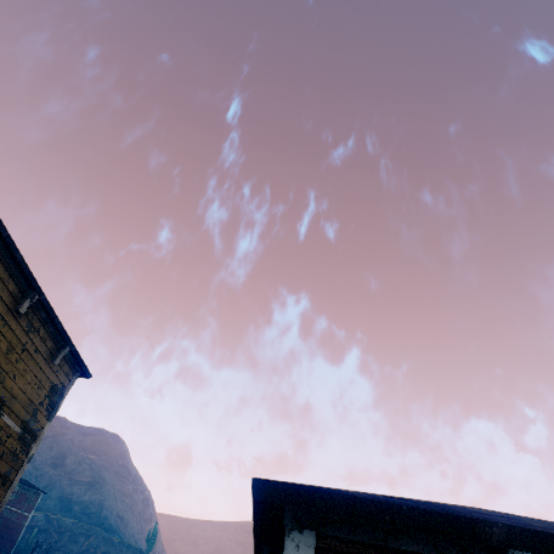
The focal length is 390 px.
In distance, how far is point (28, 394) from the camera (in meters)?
7.82

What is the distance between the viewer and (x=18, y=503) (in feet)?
106

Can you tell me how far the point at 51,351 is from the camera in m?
8.49

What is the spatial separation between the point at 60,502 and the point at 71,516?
3.24 meters

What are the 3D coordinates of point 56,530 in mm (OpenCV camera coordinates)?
(-28610, 32880, 45752)

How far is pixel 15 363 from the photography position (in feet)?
24.2

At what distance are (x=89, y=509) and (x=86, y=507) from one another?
26.3 inches

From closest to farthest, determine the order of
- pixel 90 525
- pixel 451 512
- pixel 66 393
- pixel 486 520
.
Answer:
pixel 486 520, pixel 451 512, pixel 66 393, pixel 90 525

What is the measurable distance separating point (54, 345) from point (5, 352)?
1.49m

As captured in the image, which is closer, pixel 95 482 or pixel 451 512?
pixel 451 512

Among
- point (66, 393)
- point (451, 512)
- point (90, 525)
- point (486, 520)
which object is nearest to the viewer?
point (486, 520)

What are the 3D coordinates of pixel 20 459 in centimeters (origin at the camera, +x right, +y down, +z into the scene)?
(-554, 395, 771)

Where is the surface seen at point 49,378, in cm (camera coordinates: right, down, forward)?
(-527, 237, 848)

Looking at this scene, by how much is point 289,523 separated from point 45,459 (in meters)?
77.9

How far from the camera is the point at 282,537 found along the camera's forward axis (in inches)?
93.5

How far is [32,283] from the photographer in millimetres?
7437

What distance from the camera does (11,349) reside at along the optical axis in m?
7.28

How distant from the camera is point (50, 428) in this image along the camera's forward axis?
7367 cm

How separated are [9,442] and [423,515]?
849 centimetres

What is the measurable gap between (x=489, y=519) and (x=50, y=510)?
6934cm

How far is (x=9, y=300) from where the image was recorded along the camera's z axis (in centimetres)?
715

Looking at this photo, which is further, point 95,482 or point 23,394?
point 95,482

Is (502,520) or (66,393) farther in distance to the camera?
(66,393)
